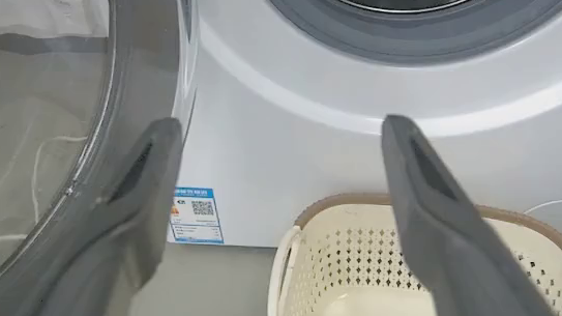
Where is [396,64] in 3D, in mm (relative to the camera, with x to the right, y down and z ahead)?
(117, -93, 500)

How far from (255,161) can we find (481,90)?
25.8 centimetres

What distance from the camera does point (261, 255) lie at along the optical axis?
28.46 inches

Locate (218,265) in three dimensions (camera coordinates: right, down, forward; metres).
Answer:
(-0.085, 0.148, 0.723)

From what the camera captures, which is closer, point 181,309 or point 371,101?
point 371,101

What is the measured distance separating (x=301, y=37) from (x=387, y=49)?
86 mm

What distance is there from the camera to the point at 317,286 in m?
0.64

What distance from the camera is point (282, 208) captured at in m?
0.64

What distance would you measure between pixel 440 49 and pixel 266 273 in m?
0.38

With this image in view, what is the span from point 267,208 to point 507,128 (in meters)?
0.30

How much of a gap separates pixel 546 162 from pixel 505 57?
13.5cm

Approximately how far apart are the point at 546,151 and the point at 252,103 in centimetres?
31.6

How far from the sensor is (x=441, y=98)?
0.52 meters

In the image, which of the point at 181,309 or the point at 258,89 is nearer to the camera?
the point at 258,89

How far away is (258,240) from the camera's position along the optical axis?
691 mm

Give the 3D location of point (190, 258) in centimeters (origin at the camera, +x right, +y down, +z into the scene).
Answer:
(-12.6, 14.0, 73.5)

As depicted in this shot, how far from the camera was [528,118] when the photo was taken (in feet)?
1.65

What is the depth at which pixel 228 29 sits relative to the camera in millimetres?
493

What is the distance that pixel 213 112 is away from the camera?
546mm

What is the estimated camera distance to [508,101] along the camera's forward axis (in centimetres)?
50.9
